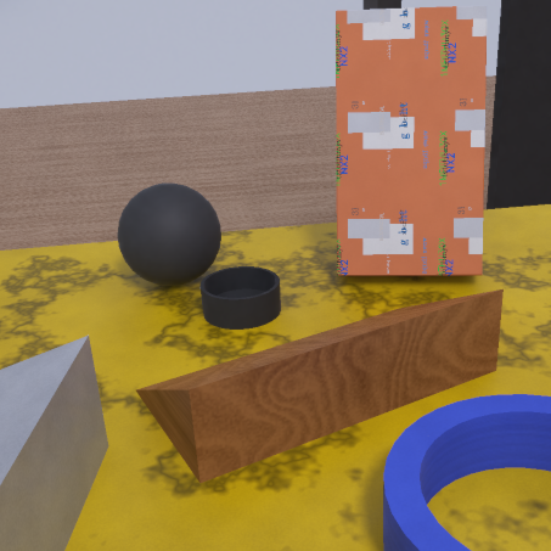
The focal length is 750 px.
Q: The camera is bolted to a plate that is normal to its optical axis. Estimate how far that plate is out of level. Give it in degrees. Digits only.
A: 66
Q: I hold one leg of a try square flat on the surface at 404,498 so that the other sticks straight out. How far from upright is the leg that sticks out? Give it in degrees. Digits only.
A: 0
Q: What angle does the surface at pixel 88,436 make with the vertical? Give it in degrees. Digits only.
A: 0
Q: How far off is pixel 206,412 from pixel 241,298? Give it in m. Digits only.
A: 0.114
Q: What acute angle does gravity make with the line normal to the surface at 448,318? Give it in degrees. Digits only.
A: 90
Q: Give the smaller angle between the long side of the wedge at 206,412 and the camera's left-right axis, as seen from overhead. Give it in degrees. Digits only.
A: 28
